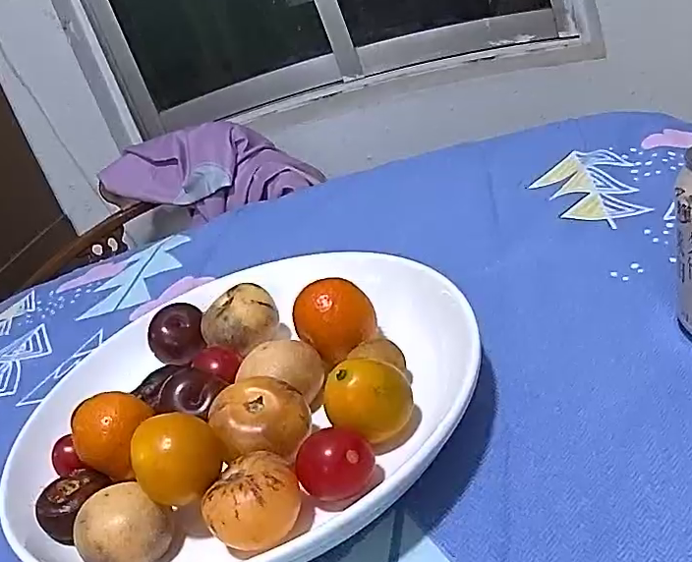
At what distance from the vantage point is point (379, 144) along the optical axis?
1.40m

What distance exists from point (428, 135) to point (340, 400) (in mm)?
1209

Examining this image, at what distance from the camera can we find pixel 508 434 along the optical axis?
0.25 m

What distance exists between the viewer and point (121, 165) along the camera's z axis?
1.19 m

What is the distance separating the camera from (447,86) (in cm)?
132.6

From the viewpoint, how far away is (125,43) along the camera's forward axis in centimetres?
143.9

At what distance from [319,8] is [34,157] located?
80.3 centimetres

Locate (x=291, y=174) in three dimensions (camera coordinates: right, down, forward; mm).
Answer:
(-90, -184, 1025)

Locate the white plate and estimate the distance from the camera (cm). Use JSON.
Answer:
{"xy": [433, 308], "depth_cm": 30.9}

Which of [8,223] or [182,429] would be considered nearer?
[182,429]

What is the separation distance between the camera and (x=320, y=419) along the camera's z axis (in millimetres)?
288

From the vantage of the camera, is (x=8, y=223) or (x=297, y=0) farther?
(x=297, y=0)

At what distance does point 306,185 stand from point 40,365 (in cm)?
58.8

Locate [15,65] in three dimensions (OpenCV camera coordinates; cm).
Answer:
(-80.5, -59.9, 131.5)

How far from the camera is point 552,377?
277mm

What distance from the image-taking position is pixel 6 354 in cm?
52.7

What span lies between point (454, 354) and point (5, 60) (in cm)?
150.4
